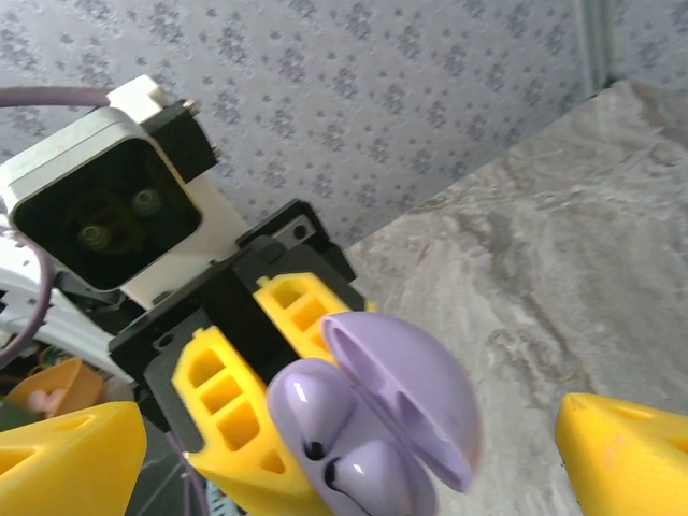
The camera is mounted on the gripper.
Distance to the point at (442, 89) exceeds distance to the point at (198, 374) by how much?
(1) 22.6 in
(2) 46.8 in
1
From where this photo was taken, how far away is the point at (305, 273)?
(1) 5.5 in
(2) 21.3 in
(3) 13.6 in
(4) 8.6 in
1
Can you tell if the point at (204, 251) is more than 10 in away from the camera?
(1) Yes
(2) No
2
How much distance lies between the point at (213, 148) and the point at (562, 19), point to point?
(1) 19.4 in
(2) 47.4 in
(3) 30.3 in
3
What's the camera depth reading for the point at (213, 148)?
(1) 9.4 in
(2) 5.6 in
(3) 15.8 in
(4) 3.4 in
2
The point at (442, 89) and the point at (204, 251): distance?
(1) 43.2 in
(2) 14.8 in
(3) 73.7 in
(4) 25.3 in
4
